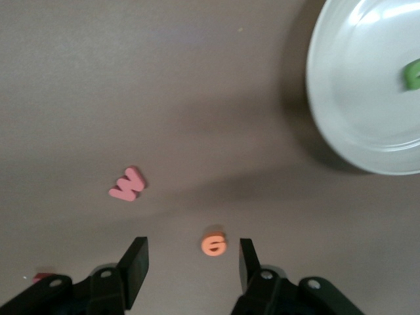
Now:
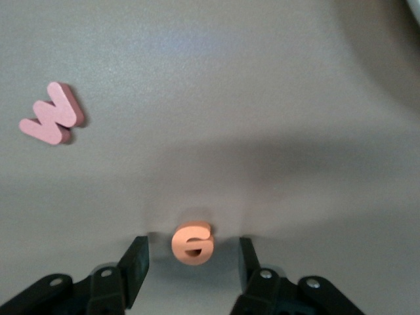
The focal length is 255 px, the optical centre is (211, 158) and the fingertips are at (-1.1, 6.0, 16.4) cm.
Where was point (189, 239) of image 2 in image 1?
[211, 242]
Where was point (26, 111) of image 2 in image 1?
[113, 184]
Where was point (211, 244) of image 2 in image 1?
[225, 244]
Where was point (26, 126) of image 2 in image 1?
[113, 192]
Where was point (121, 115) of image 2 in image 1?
[168, 181]
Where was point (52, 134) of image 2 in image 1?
[129, 196]
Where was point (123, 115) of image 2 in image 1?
[169, 180]
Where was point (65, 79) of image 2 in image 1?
[135, 164]
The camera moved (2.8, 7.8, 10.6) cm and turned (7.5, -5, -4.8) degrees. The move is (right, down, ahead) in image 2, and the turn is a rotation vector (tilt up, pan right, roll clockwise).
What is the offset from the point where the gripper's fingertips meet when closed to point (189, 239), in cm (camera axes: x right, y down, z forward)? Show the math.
Match in image 1: (211, 242)
Lens distortion: small
Without the rotation = (211, 242) rotated by (-7.5, 5, 4.8) degrees = (225, 282)
Parallax in y = 282 - 239 = 43 px
Pixels from centre = 282 - 158 = 124 px
Depth = (focal length × move down - pixels from centre × move ahead) / parallax = (255 × 7.8 - 124 × 10.6) / 43 = (1989 - 1314.4) / 43 = 674.6 / 43 = 15.7 cm
Right of the camera = (x - centre x) × depth / focal length = (189 - 211) × 15.7 / 255 = -1.4 cm
Down from the camera = (y - centre y) × depth / focal length = (239 - 158) × 15.7 / 255 = 5.0 cm
Offset = (right, down, depth) - fingertips = (-1.4, 5.0, 15.7) - (-1.1, 6.0, 16.4) = (-0.3, -1.0, -0.7) cm
Between the fingers? yes
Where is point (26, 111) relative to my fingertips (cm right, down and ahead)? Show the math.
Match in image 1: (113, 184)
Lens distortion: small
Without the rotation = (113, 184) rotated by (-7.5, 5, 4.8) degrees = (133, 210)
Parallax in x = 133 - 26 = 107 px
Pixels from centre = 133 - 211 = -78 px
Depth = (focal length × move right - pixels from centre × move ahead) / parallax = (255 × 2.8 - (-78) × 10.6) / 107 = (714 - (-826.8)) / 107 = 1540.8 / 107 = 14.4 cm
Right of the camera ≈ -10.6 cm
Down from the camera ≈ -2.7 cm
Offset = (right, down, depth) - fingertips = (-10.6, -2.7, 14.4) - (-1.1, 6.0, 16.4) = (-9.5, -8.7, -2.0) cm
Between the fingers? no
